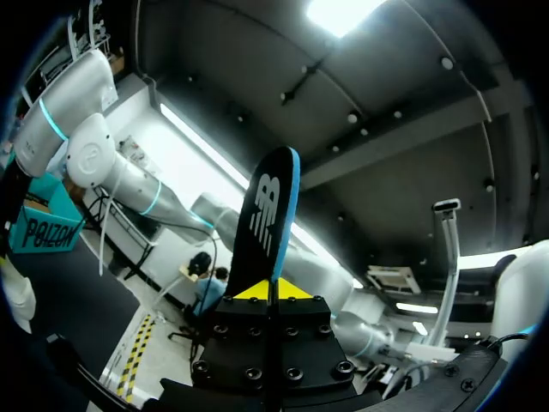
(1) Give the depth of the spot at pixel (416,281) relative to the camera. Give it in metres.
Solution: 2.47
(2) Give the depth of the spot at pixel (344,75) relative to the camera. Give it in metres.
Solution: 1.51
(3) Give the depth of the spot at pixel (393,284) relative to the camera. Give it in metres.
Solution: 3.00
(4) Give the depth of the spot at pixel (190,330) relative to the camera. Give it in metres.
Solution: 1.80
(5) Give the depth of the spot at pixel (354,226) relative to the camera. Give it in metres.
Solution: 3.58
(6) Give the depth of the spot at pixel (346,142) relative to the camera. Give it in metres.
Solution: 2.07
